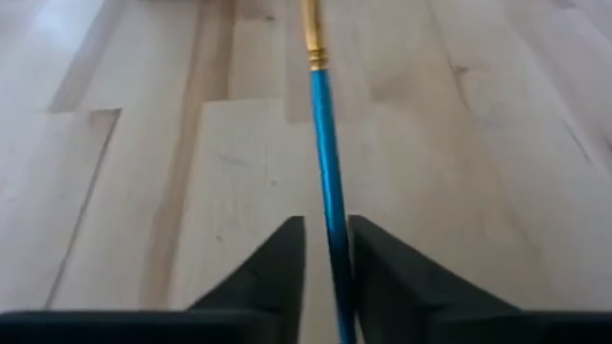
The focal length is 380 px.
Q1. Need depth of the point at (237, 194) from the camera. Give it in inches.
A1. about 6.4 in

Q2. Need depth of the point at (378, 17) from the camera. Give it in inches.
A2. about 9.3 in

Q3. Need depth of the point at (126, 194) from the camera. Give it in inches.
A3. about 6.5 in

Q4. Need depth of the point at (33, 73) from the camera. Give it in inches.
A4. about 8.6 in

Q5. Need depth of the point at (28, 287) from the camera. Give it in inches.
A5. about 5.6 in

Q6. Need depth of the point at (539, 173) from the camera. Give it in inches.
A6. about 6.4 in

